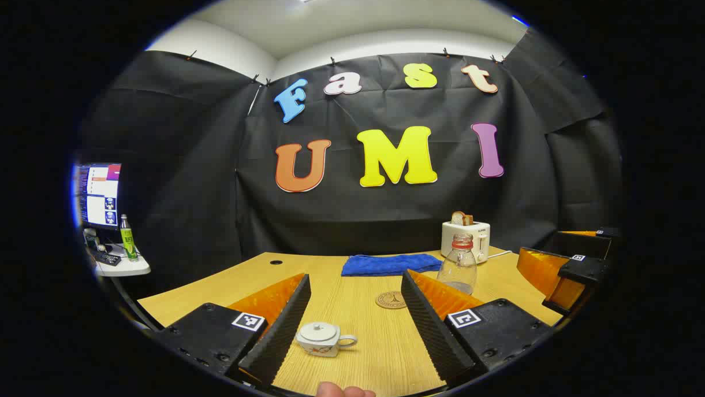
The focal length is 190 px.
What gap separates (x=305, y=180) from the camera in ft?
2.80

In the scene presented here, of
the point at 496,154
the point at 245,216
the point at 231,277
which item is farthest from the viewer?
the point at 245,216

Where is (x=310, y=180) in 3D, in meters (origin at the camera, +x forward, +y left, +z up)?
(0.848, 0.199, 0.099)

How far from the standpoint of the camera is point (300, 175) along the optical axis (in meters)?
0.86

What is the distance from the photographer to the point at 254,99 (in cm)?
100.7

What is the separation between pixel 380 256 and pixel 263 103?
4.112ft

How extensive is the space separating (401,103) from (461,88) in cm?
38.2

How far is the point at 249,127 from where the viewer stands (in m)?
0.96

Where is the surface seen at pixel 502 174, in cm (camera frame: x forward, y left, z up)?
(63.6, -69.1, 12.7)

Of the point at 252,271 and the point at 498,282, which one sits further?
the point at 252,271

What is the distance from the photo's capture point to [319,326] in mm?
238

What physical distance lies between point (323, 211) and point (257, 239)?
447mm

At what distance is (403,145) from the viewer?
763 millimetres

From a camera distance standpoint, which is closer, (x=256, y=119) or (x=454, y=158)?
(x=454, y=158)

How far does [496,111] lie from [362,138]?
2.438ft

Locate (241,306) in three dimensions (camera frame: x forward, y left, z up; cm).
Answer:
(7.7, 6.7, -7.3)

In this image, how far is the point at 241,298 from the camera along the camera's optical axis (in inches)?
13.39

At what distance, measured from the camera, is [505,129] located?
620 mm

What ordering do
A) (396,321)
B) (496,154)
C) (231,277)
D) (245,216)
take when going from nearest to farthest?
(396,321) → (231,277) → (496,154) → (245,216)

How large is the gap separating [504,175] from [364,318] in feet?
2.83

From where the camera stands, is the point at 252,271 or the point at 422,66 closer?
the point at 252,271

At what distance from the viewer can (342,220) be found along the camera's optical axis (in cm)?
78.2

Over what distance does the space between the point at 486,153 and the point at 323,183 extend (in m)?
0.77
